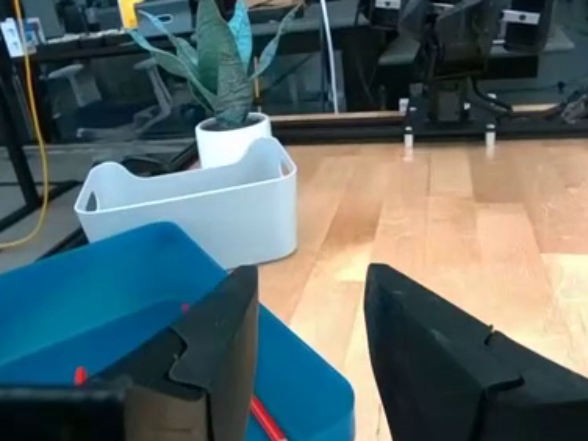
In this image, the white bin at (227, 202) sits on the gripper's left.
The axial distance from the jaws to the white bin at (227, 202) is 0.304 m.
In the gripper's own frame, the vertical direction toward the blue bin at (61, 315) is down.
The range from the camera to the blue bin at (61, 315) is 0.391 m.
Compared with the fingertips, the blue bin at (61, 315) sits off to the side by 0.171 m left.
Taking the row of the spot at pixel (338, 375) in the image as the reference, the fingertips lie above it.
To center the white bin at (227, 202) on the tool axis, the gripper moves 0.046 m left and 0.090 m down.
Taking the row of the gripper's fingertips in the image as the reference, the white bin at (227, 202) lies above it.
